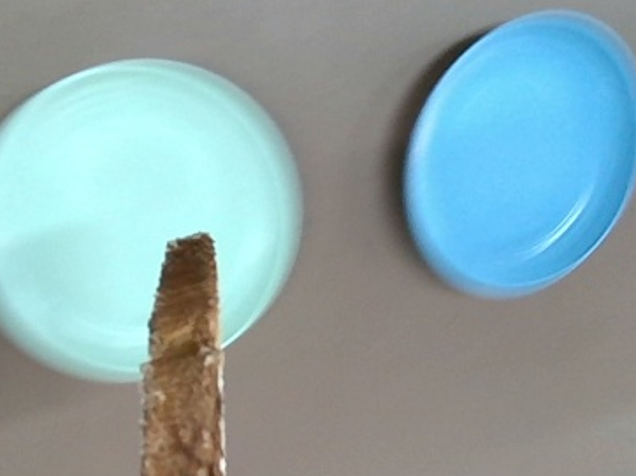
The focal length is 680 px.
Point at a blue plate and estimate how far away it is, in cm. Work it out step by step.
Position in the image: (527, 151)
Opposite edges: (442, 278), (609, 28)
Apparent size = sqrt((609 - 442)^2 + (278 - 28)^2) = 301 px
Real size: about 20.7 cm
Distance from the camera = focal length * real size / apparent size = 680 * 20.7 / 301 = 46.8 cm
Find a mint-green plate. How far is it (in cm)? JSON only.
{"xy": [130, 216], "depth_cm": 43.8}
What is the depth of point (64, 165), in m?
0.41
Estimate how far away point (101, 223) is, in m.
0.43
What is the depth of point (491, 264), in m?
0.52
